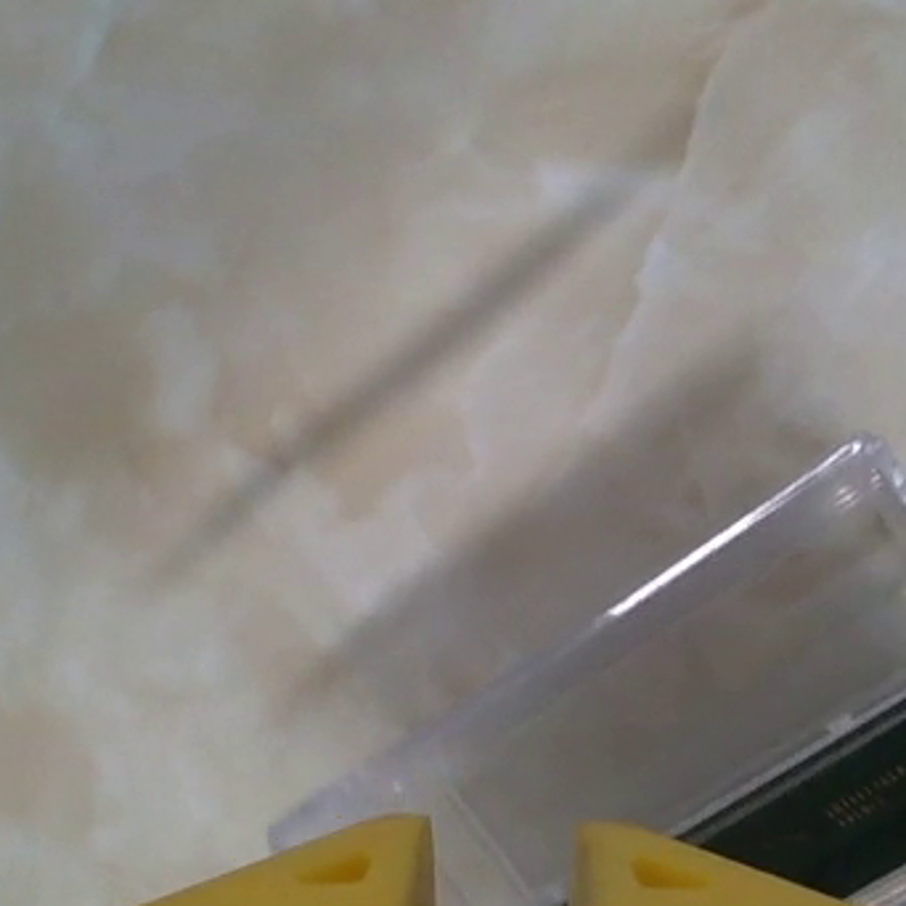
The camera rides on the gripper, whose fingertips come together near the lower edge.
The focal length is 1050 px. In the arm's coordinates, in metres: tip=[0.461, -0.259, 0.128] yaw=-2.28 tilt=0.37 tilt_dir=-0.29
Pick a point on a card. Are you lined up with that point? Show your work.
Card: pixel (880, 788)
Going straight down, the gripper lands at: (588, 600)
Error right in the image ~ 0.046 m
Error up in the image ~ -0.016 m
Image right, in the arm's axes = (cos(yaw), sin(yaw)) = (cos(-2.28), sin(-2.28)) = (-0.651, -0.759)
Image up, in the arm's axes = (-sin(yaw), cos(yaw)) = (0.759, -0.651)
Move = error right * image right + error up * image up = 0.046 * (-0.651, -0.759) + (-0.016) * (0.759, -0.651) = (-0.042, -0.024) m
New position = tip + move = (0.461, -0.259) + (-0.042, -0.024) = (0.419, -0.283) m
Length of the move = sqrt((-0.042)**2 + (-0.024)**2) = 0.048 m
Lined up (within 0.02 m)? 0.048 >= 0.02, so no
